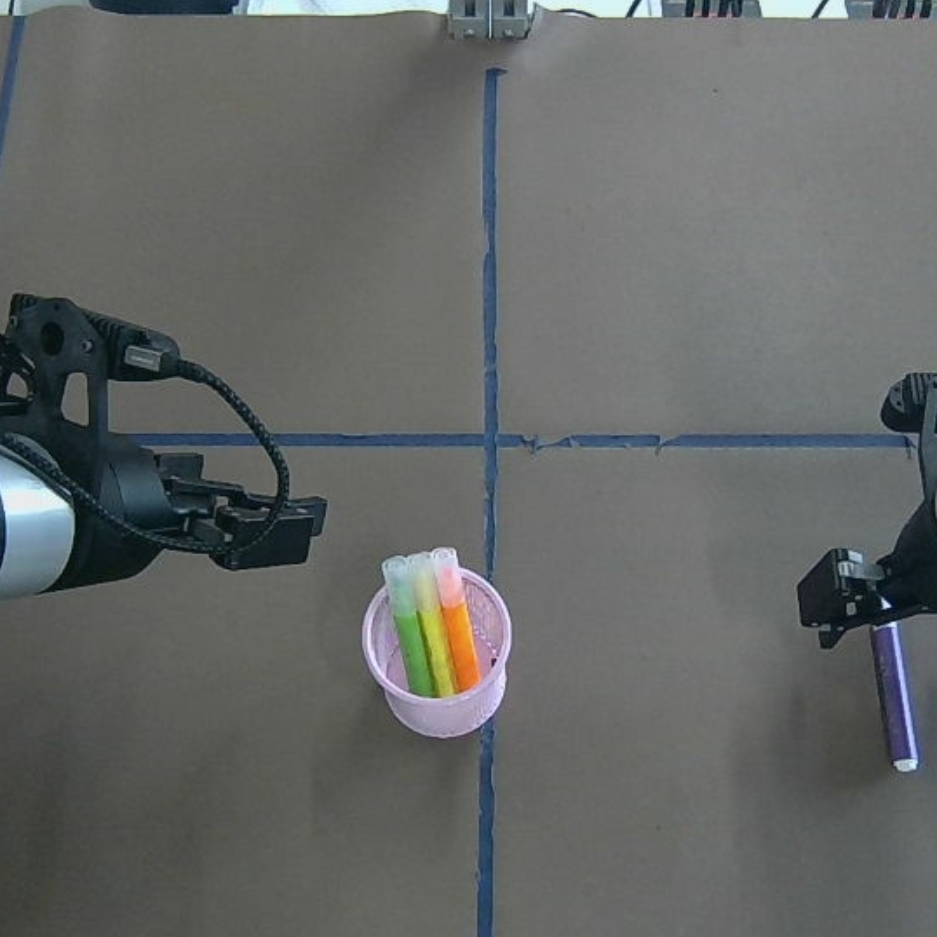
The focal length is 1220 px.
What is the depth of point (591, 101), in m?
1.01
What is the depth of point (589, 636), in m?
0.85
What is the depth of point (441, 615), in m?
0.76
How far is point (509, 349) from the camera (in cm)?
92.5
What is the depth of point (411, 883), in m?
0.79
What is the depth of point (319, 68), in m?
1.02
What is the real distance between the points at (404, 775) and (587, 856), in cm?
13.2
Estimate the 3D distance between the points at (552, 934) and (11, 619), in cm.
43.0
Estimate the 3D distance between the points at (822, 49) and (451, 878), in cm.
75.0
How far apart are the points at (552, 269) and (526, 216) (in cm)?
5.6
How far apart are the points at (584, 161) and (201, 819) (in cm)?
59.4
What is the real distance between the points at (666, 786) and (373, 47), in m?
0.66
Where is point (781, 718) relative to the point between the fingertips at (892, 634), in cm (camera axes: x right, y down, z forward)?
-6.9, 5.7, 2.2
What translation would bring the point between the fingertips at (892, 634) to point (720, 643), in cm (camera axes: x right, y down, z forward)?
-10.6, 0.8, 4.4
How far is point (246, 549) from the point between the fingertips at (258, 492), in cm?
11.7
